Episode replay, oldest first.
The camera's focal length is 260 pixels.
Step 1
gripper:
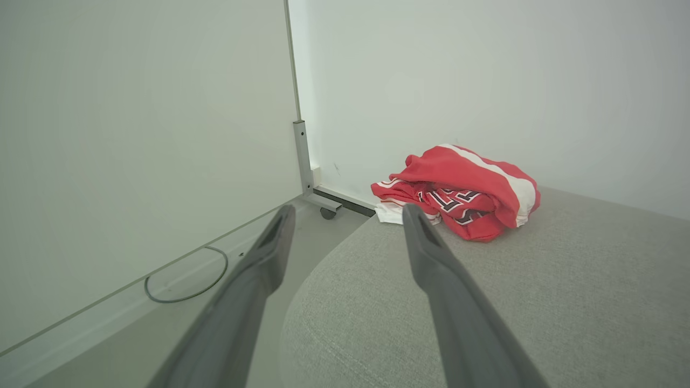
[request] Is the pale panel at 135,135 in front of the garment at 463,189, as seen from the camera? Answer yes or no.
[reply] no
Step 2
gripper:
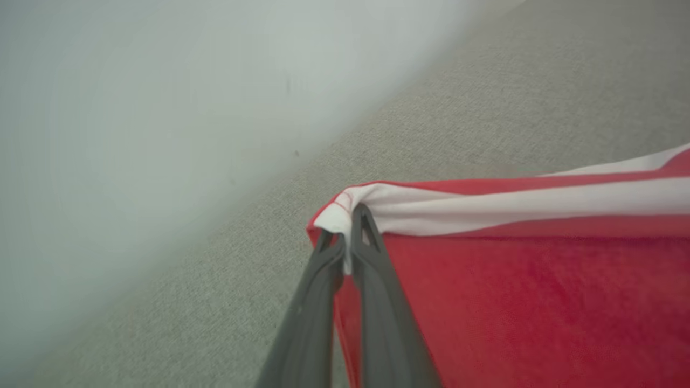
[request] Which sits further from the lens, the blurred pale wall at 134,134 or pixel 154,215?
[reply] pixel 154,215
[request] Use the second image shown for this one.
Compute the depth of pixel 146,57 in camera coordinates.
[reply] 8.4 in
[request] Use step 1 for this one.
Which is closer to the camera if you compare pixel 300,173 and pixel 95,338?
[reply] pixel 95,338
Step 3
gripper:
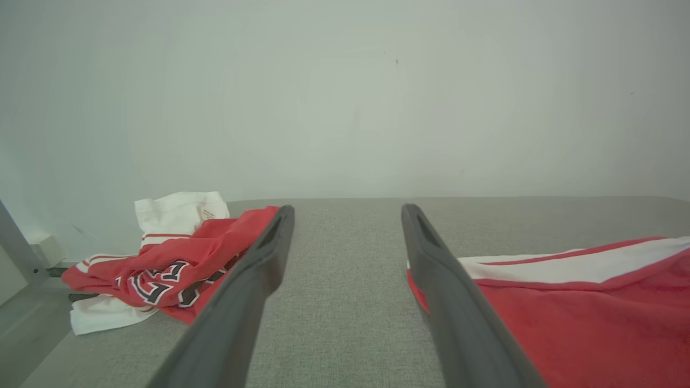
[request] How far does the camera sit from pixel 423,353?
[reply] 8.9 in
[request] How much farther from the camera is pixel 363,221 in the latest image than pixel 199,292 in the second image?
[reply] 10.2 in
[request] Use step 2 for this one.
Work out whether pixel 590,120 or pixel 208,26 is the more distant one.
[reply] pixel 208,26
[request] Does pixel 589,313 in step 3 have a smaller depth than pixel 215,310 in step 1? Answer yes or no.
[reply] no
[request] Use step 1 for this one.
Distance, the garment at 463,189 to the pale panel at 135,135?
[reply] 29.1 in
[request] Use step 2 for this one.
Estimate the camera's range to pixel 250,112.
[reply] 11.6 in
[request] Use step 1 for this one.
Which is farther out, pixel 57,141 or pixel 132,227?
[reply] pixel 132,227
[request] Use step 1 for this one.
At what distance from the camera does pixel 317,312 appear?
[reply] 12.5 in
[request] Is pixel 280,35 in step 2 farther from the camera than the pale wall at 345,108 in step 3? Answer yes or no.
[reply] no
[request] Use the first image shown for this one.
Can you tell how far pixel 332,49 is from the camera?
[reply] 34.3 in
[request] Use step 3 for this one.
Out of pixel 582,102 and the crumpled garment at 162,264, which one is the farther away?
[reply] pixel 582,102
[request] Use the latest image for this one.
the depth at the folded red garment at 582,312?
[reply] 9.0 in
